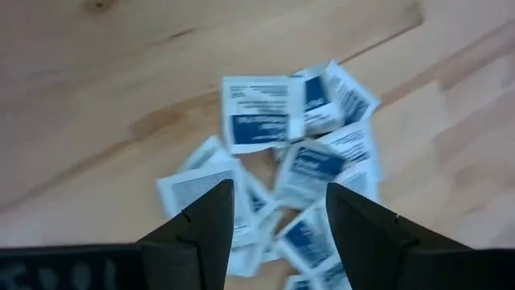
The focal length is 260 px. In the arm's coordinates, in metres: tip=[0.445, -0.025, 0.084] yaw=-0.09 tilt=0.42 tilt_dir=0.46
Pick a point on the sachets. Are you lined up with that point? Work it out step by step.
Sachets: at (265, 121)
Where the gripper would land: (246, 168)
Offset right in the picture ~ 0.016 m
Offset up in the picture ~ 0.028 m
Picture right, in the arm's axes = (cos(yaw), sin(yaw)) = (cos(-0.09), sin(-0.09)) = (0.996, -0.090)
Picture up, in the arm's axes = (-sin(yaw), cos(yaw)) = (0.090, 0.996)
Move = offset right * picture right + offset up * picture up = 0.016 * (0.996, -0.090) + 0.028 * (0.090, 0.996) = (0.018, 0.026) m
New position = tip + move = (0.445, -0.025) + (0.018, 0.026) = (0.463, 0.001) m
Length of the move = sqrt(0.018**2 + 0.026**2) = 0.032 m
Lined up (within 0.02 m)? 0.032 >= 0.02, so no
